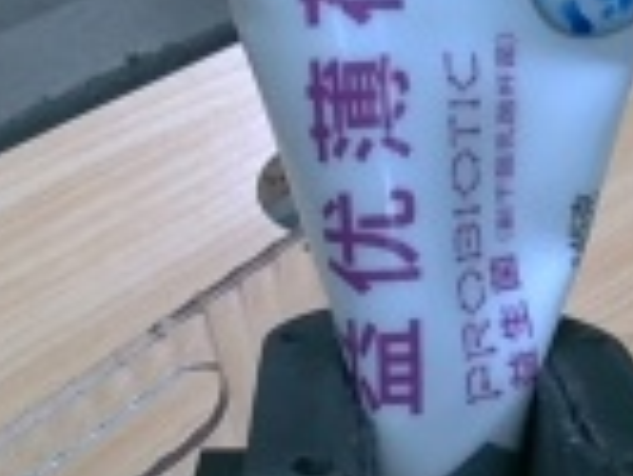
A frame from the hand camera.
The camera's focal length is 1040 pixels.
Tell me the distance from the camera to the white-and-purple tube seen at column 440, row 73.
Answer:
3.1in
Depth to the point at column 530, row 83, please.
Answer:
3.2in
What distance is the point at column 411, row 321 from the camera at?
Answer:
3.4in
